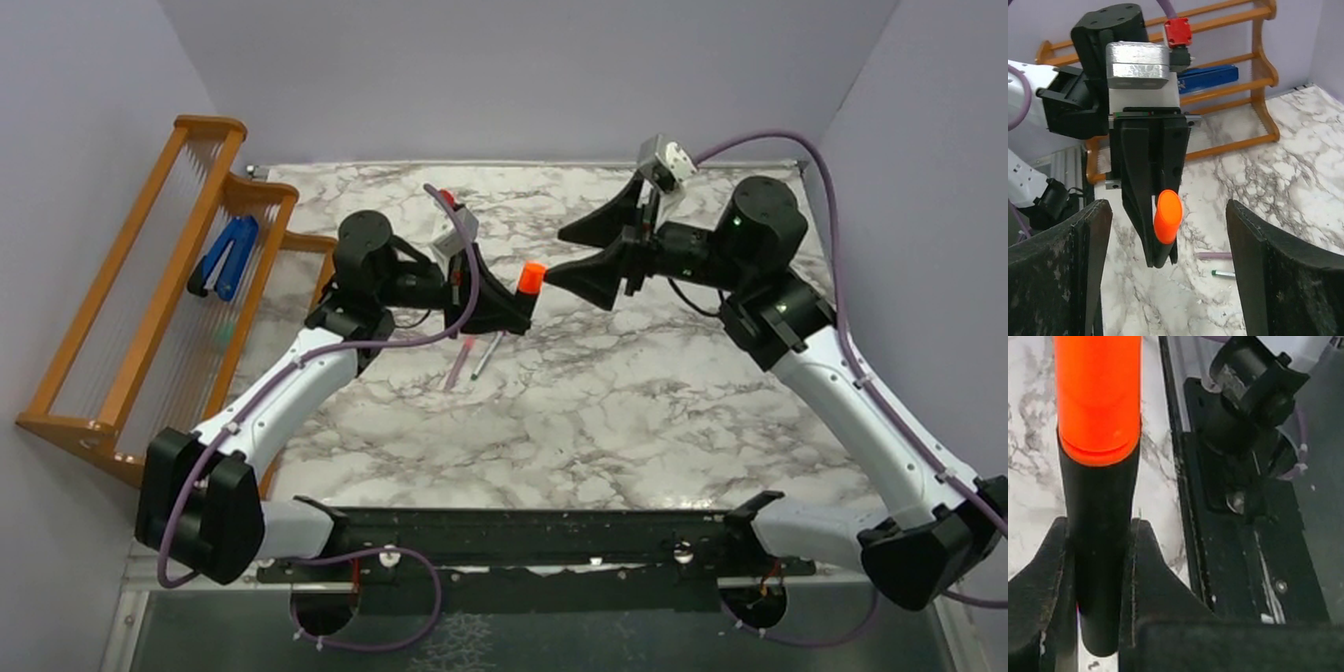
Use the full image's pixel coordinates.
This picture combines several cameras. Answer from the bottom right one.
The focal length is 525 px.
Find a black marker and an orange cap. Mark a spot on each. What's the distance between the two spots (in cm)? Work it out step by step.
Black marker: pixel (1100, 539), depth ~ 11.3 cm
Orange cap: pixel (1096, 352), depth ~ 8.5 cm
Offset in the image plane ~ 3.4 cm
Depth offset = 11.3 - 8.5 = 2.8 cm
Distance = sqrt(offset in the image plane**2 + depth offset**2) = sqrt(3.4**2 + 2.8**2) = 4.4 cm
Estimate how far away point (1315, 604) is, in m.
0.513
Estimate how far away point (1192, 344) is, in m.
0.726
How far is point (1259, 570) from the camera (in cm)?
52.0
